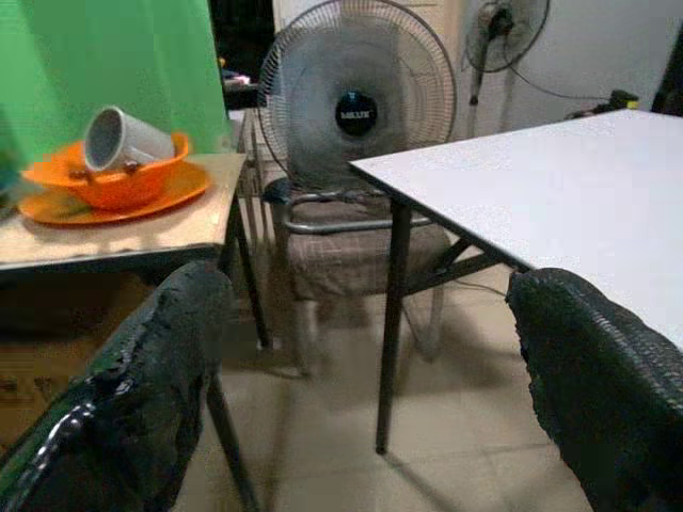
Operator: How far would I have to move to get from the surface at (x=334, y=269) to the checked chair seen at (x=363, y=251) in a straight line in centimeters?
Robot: around 7.3cm
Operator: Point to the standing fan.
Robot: (x=358, y=101)
